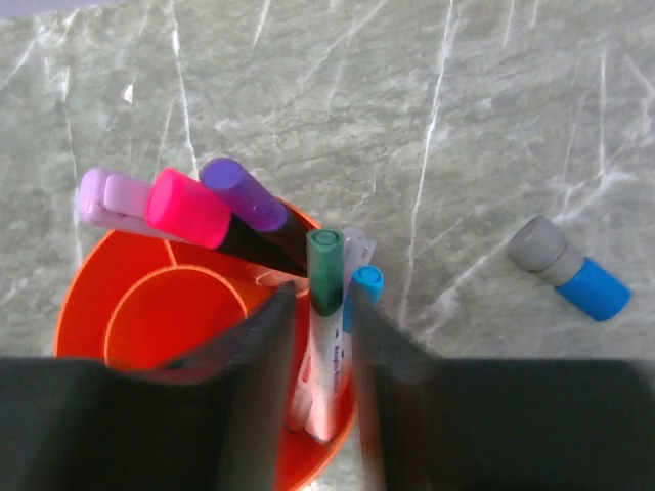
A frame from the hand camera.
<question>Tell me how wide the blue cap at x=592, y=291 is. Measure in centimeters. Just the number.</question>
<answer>3.1</answer>
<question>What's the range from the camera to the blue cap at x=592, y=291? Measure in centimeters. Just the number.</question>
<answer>23.0</answer>
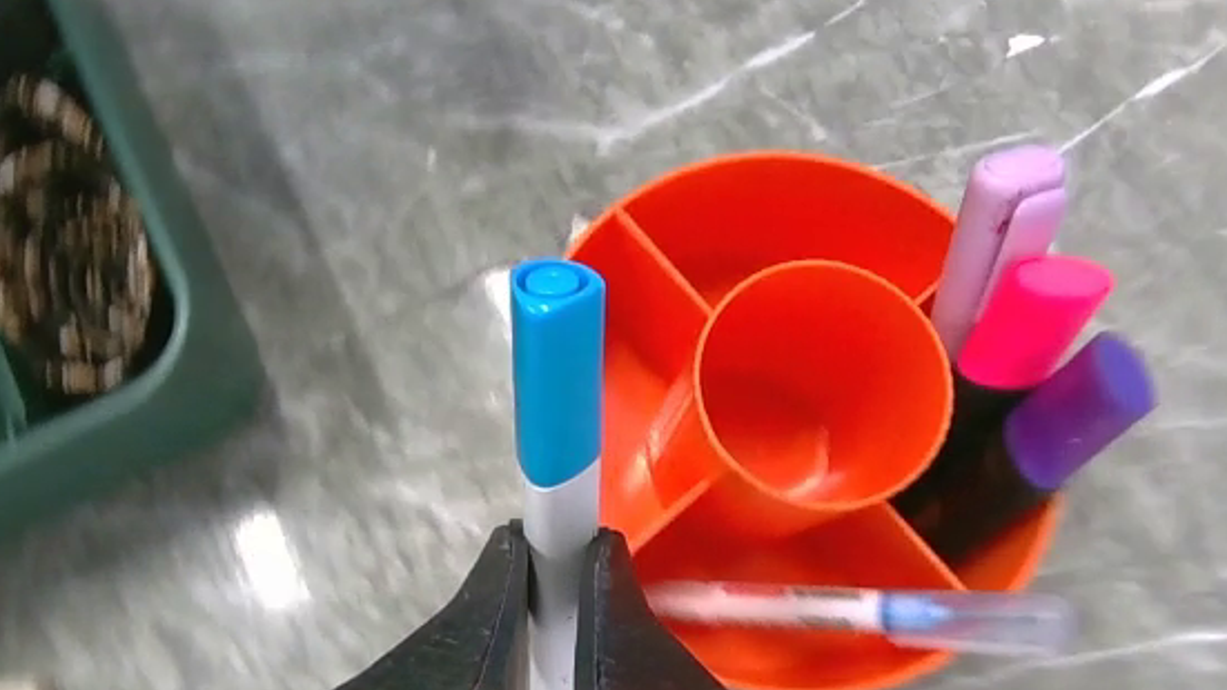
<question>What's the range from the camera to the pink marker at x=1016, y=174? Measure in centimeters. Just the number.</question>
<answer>20.6</answer>
